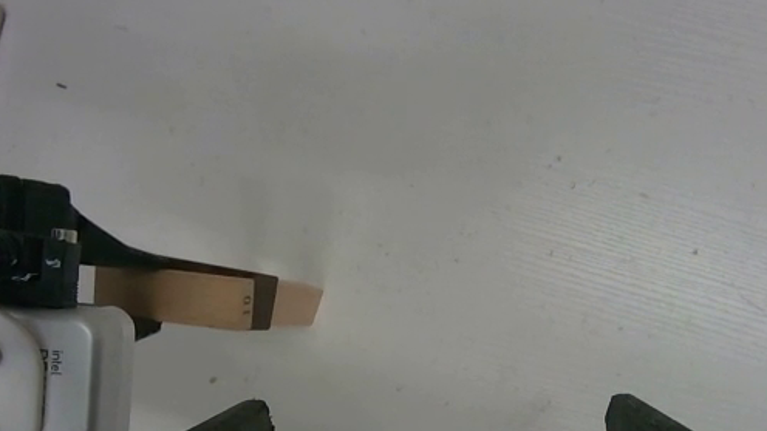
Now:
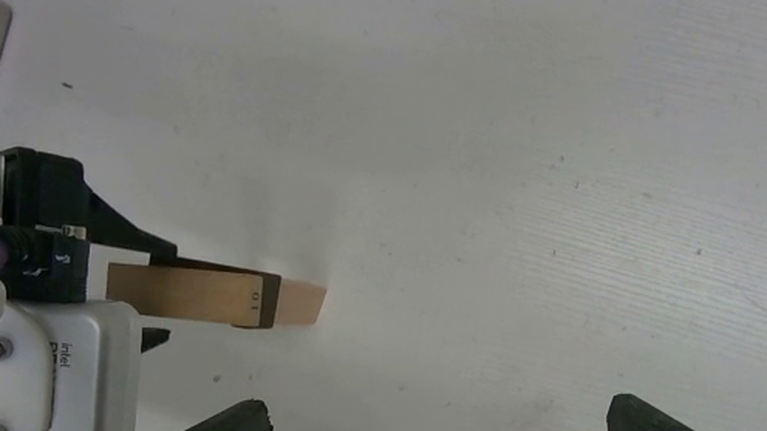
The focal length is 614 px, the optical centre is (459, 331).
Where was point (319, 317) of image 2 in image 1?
[315, 318]
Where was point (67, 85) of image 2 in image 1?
[61, 86]
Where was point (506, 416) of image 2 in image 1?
[503, 416]
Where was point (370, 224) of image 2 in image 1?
[366, 225]
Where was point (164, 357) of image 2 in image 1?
[155, 358]
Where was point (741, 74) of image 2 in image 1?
[736, 75]
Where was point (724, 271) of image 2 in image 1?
[720, 270]
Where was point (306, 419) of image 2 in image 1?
[303, 420]
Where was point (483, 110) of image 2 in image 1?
[479, 110]
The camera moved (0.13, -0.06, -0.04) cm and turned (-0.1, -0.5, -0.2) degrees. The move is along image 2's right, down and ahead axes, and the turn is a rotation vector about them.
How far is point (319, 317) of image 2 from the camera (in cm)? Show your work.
Same point in image 1: (315, 318)
Lens distortion: small
Corrected for the turn = (315, 318) rotated by (0.1, 0.5, 0.2) degrees = (321, 316)
Shift in x = 321 − 319 = 2 px, too small to triangulate
Depth ≈ 40.5 cm
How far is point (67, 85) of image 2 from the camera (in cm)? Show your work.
Same point in image 1: (61, 86)
Lens distortion: small
Corrected for the turn = (61, 86) rotated by (0.1, 0.5, 0.2) degrees = (69, 85)
Shift in x = 69 − 67 = 2 px, too small to triangulate
Depth ≈ 42.9 cm
